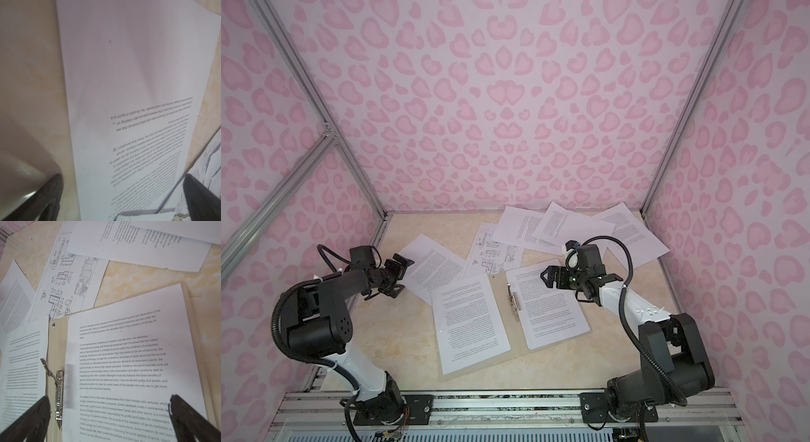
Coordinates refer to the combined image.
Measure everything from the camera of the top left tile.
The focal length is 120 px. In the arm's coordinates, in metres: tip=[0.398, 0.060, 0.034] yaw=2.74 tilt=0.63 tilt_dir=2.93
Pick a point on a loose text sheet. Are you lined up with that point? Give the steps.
Loose text sheet: at (131, 76)
Spot straight below the gripper: (103, 159)
Gap right in the picture ~ 0.031 m
Gap up in the picture ~ 0.068 m
Picture right, in the arm's axes = (cos(yaw), sin(yaw)) = (cos(2.74), sin(2.74)) = (-0.920, 0.391)
Picture up, in the arm's axes = (-sin(yaw), cos(yaw)) = (-0.391, -0.920)
Move = gap right * picture right + gap up * picture up = 0.031 * (-0.920, 0.391) + 0.068 * (-0.391, -0.920) = (-0.055, -0.050) m
Target = tip + move = (0.398, 0.060) + (-0.055, -0.050) = (0.343, 0.010) m
Length of the move = sqrt((-0.055)**2 + (-0.050)**2) = 0.074 m
Lined up (within 0.02 m)? 0.074 >= 0.02, so no
